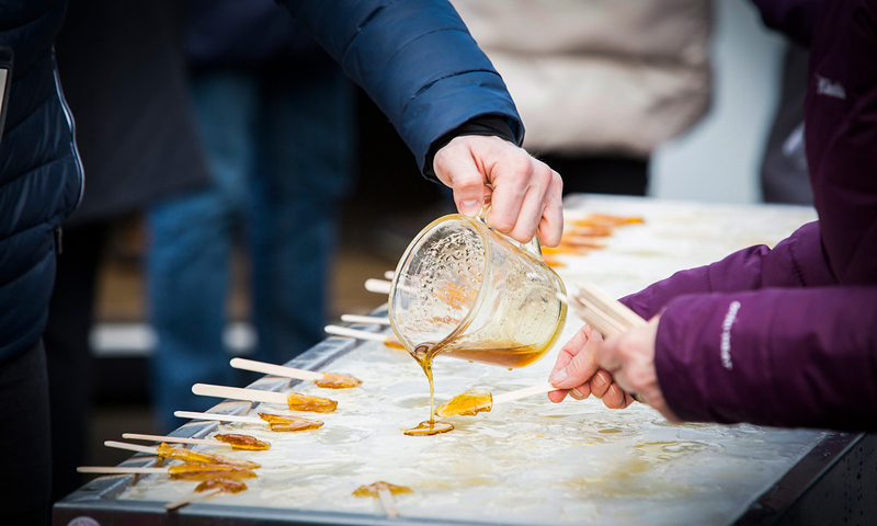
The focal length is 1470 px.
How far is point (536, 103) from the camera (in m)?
2.370
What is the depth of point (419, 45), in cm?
137.1
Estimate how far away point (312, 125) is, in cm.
253.3
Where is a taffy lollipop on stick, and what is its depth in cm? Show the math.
Position in the image: (177, 470)
Edges: (76, 468), (255, 475)
Apparent size = √((255 - 76)² + (475 - 468)²) = 179 px
Actual size ≈ 14.0 cm
Distance from the camera = focal length · actual size / apparent size = 1470 · 14.0 / 179 = 115.0 cm
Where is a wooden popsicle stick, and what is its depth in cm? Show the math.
Position in the image: (173, 439)
Edges: (122, 435), (230, 444)
Apparent size = √((230 - 122)² + (444 - 435)²) = 108 px
Actual size ≈ 8.8 cm
Distance from the camera = focal length · actual size / apparent size = 1470 · 8.8 / 108 = 119.8 cm
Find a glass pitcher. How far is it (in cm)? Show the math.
Position in the image: (475, 295)
Edges: (396, 271), (562, 321)
Apparent size = √((562 - 396)² + (321 - 271)²) = 173 px
Actual size ≈ 14.9 cm
Distance from the camera = focal length · actual size / apparent size = 1470 · 14.9 / 173 = 126.6 cm
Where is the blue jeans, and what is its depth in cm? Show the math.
Position in the image: (272, 213)
Edges: (177, 426), (305, 71)
Apparent size = √((305 - 177)² + (426 - 71)²) = 377 px
Actual size ≈ 64.6 cm
Distance from the camera = focal length · actual size / apparent size = 1470 · 64.6 / 377 = 251.9 cm
